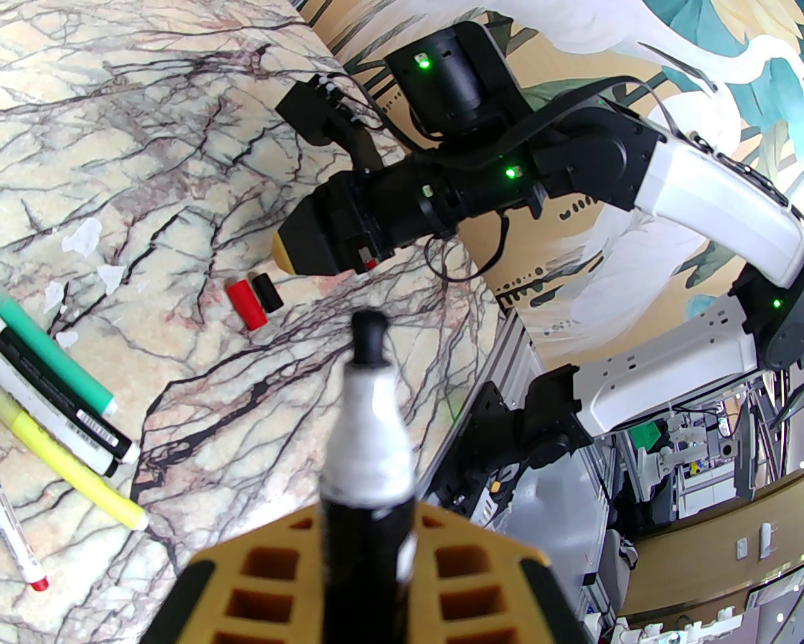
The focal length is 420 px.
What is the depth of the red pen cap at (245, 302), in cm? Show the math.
True span ≈ 3.8 cm
Endpoints: (235, 283), (258, 327)
Span in the image = √((258 − 235)² + (327 − 283)²) = 50 px
Distance from the camera = focal length × true span ÷ span in the image = 420 × 3.8 ÷ 50 = 31.9 cm
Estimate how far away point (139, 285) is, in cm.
25.9
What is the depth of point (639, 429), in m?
0.921
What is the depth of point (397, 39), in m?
0.602
